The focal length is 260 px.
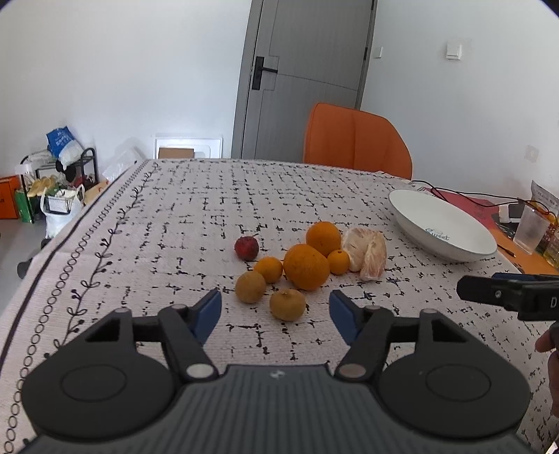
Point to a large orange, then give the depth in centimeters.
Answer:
(306, 266), 22.1 centimeters

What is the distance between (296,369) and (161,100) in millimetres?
1801

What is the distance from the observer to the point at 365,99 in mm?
1630

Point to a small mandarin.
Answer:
(268, 269)

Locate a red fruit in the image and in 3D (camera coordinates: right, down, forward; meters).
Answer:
(246, 248), at (-0.030, 0.015, 0.254)

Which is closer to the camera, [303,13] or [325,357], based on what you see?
[325,357]

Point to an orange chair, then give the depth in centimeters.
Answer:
(353,146), 88.7 centimeters

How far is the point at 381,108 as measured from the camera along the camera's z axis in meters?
1.459

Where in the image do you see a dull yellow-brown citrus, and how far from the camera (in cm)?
[287,305], 19.3 cm

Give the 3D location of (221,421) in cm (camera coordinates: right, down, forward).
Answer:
(-1.1, 3.8, 4.2)

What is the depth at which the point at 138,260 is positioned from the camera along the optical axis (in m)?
0.230

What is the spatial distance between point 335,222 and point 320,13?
1.759 m

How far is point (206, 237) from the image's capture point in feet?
0.918

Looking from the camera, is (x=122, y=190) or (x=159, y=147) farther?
(x=159, y=147)

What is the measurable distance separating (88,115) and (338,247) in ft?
6.274

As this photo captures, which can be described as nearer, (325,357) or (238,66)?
(325,357)

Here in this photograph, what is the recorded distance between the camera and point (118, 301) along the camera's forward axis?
181 millimetres

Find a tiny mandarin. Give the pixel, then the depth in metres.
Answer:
(338, 261), 0.253 metres

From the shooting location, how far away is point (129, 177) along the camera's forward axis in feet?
1.314

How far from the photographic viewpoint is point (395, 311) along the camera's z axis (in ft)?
0.721

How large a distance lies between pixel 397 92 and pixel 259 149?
100.1 centimetres

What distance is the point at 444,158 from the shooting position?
3.337ft

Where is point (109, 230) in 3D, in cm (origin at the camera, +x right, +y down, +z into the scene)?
(-19.4, -0.3, 25.7)
